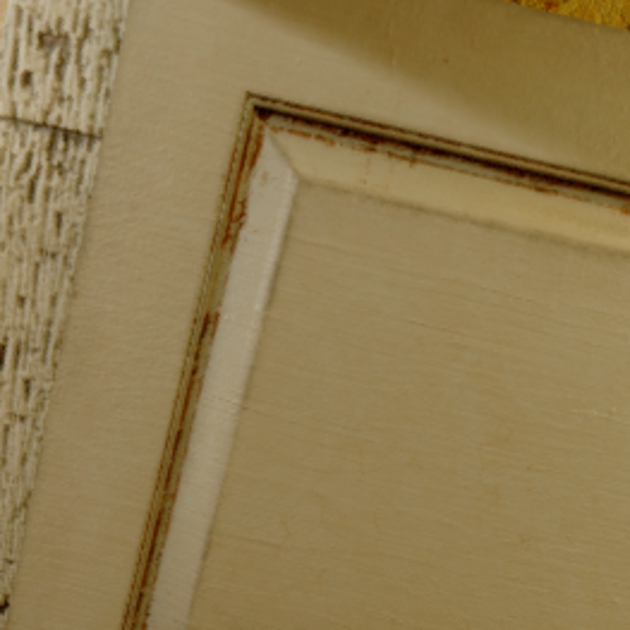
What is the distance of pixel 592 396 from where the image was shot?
0.93 meters

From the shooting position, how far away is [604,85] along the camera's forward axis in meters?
0.88

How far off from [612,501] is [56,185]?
0.73 metres

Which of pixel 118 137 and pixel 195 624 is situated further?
pixel 195 624

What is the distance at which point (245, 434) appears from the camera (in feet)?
2.87

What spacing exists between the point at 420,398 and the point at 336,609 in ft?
0.90

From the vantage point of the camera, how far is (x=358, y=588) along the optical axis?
3.01ft

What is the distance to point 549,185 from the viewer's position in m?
0.91

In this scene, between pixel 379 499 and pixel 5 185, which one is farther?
pixel 379 499

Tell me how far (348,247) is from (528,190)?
21cm

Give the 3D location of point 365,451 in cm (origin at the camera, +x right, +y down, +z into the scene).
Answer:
(5, 16, 90)

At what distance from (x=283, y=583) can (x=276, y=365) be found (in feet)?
0.87

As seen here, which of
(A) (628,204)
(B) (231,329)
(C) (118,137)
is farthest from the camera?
(A) (628,204)

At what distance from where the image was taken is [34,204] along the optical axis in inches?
33.0

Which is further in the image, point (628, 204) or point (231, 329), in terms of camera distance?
point (628, 204)

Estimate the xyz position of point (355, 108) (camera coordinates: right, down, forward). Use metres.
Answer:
(0.03, -0.21, 0.85)

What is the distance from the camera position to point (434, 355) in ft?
2.93

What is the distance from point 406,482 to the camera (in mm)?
908

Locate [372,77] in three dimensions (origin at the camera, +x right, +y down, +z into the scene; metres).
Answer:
(0.05, -0.24, 0.85)

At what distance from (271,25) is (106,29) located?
0.59 ft

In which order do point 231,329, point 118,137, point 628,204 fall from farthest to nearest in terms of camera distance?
1. point 628,204
2. point 231,329
3. point 118,137

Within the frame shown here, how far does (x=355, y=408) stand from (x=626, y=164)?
38 cm

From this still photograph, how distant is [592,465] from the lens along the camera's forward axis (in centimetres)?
94
